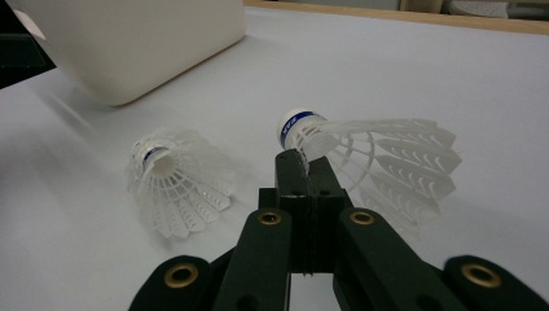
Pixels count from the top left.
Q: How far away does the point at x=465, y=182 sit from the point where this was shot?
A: 0.182 m
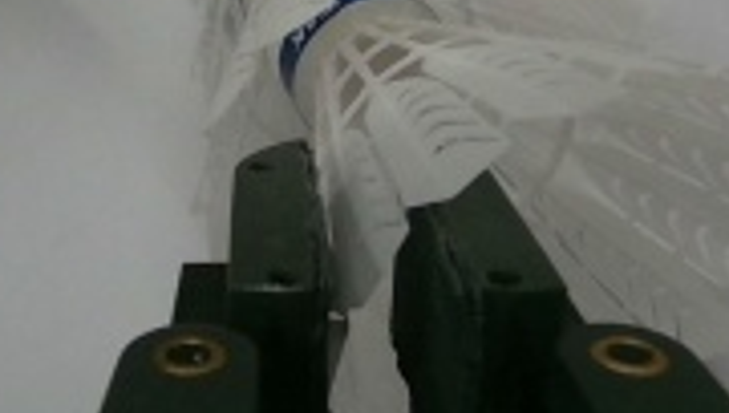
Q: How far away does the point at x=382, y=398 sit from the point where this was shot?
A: 0.104 m
